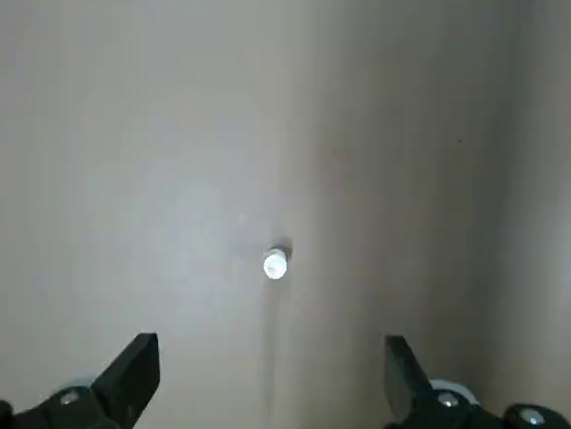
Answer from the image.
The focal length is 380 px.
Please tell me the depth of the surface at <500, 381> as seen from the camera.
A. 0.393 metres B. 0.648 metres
B. 0.648 metres
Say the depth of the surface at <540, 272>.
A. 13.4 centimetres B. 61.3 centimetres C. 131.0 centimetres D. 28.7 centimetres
B. 61.3 centimetres
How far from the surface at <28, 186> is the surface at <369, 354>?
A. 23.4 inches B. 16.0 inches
A. 23.4 inches
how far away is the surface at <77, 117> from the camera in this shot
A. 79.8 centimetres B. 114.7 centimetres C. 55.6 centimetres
C. 55.6 centimetres
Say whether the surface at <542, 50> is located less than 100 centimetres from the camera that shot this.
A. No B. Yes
B. Yes
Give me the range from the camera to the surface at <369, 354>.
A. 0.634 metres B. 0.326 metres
A. 0.634 metres
